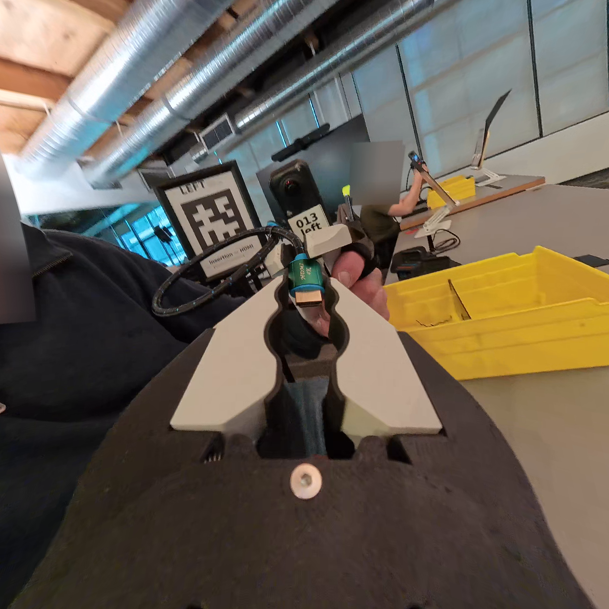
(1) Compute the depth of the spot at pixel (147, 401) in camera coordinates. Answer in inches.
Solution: About 2.7 in.
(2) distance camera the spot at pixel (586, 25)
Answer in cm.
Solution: About 308.1 cm.
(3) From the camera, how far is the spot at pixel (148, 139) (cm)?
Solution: About 358.9 cm.
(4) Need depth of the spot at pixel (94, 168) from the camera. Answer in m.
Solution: About 3.905 m.
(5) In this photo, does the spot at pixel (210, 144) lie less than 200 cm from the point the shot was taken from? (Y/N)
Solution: N.
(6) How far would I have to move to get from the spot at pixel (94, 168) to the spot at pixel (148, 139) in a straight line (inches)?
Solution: About 42.2 in.
